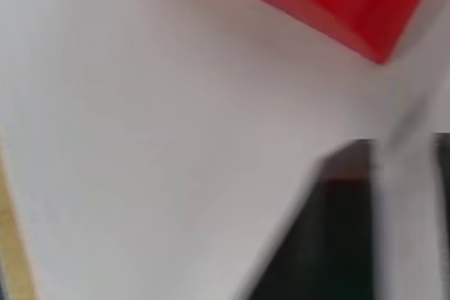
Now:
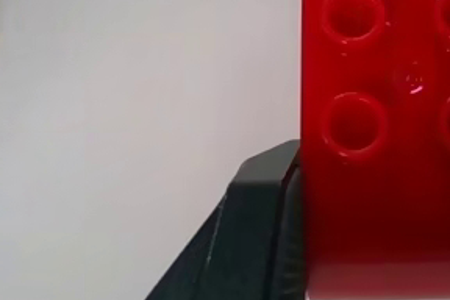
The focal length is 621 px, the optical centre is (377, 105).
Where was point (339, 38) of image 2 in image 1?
moved
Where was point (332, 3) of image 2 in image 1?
moved
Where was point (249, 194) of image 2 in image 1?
on the gripper
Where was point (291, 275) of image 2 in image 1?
on the gripper
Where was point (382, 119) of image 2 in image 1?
moved
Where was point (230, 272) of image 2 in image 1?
on the gripper
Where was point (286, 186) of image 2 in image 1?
on the gripper
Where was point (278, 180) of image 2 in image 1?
on the gripper
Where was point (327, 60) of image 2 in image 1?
moved
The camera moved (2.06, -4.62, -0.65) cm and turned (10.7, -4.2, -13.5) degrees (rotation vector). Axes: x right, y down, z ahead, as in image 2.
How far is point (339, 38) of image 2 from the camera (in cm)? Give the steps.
In image 1: it moved, so can't triangulate
Depth by eye ≈ 8.9 cm
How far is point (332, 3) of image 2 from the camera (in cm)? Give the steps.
In image 1: it moved, so can't triangulate
Depth by eye ≈ 9.0 cm
